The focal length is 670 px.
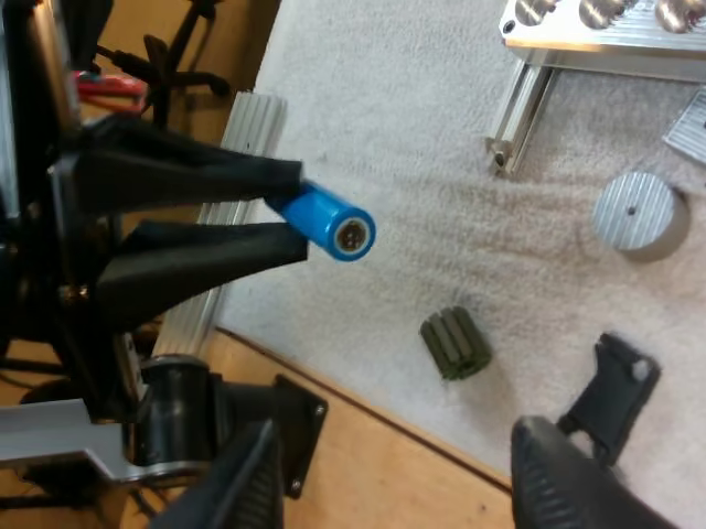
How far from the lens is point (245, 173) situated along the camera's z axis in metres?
0.235

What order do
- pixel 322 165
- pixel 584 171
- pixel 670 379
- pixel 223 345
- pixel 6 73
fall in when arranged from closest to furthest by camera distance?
pixel 6 73, pixel 670 379, pixel 584 171, pixel 322 165, pixel 223 345

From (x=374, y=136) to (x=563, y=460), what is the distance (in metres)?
0.563

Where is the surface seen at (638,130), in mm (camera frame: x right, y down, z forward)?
(184, -97, 450)

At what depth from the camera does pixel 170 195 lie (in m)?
0.223

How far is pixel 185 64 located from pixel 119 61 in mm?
218

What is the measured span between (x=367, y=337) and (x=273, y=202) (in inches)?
13.56

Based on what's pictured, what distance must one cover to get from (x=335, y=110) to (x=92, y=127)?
18.14 inches

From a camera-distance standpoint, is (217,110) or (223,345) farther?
(217,110)

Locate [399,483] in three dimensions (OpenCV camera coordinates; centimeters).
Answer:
(3.0, 16.2, 52.5)

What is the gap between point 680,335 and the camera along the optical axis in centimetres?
40.4

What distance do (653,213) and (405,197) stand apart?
0.230m

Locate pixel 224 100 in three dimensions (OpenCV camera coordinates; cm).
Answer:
(-42.9, -55.0, 211.5)

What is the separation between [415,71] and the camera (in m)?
0.610

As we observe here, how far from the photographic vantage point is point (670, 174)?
16.88 inches

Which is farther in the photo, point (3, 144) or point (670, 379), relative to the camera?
point (670, 379)

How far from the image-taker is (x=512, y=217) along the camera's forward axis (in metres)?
0.504

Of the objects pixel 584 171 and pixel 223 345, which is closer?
pixel 584 171

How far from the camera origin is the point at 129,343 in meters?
0.251

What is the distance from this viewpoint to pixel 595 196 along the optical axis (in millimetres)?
461

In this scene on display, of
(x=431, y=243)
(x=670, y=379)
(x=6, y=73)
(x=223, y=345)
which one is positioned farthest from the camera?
(x=223, y=345)

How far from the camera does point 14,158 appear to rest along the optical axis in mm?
213

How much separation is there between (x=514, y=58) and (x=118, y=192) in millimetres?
402
